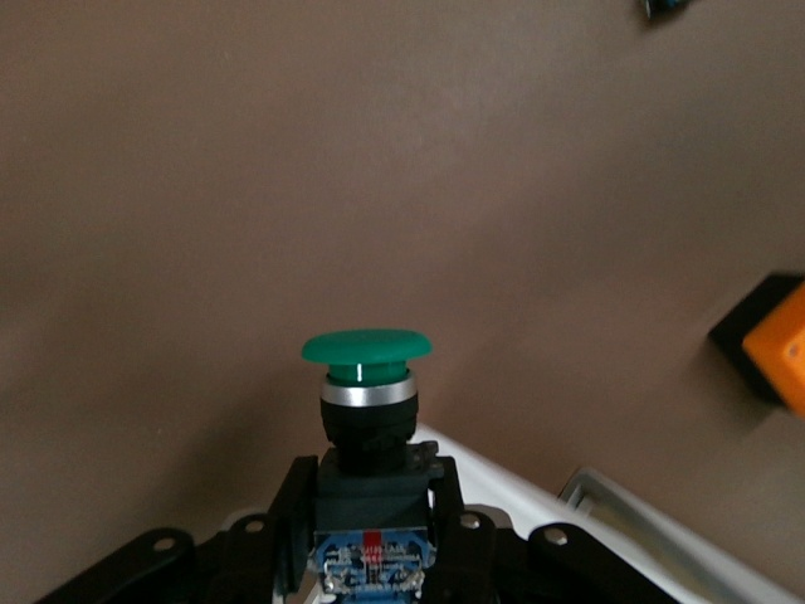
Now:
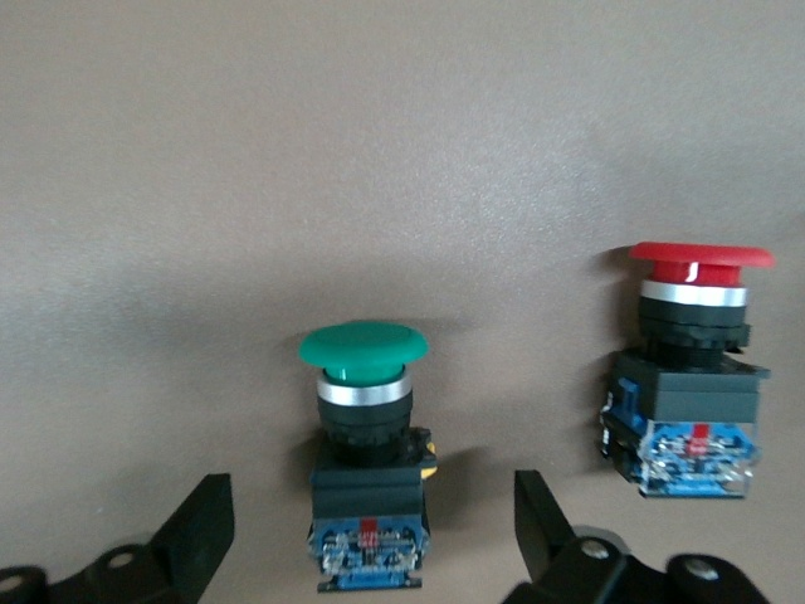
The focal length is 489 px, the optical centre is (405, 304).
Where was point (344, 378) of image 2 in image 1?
moved
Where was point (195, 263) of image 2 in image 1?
out of view
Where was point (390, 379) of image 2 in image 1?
moved
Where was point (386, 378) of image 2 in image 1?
moved
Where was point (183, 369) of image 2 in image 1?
[435, 39]
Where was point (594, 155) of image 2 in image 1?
out of view
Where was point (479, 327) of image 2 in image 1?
out of view
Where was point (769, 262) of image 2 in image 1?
out of view
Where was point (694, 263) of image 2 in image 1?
out of view
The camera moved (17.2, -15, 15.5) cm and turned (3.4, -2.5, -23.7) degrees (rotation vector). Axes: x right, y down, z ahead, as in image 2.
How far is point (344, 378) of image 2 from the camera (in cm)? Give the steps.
In image 1: it moved, so can't triangulate
Estimated depth ≈ 14.2 cm
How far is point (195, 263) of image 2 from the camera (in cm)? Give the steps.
In image 1: out of view, so can't triangulate
Estimated depth ≈ 16.1 cm
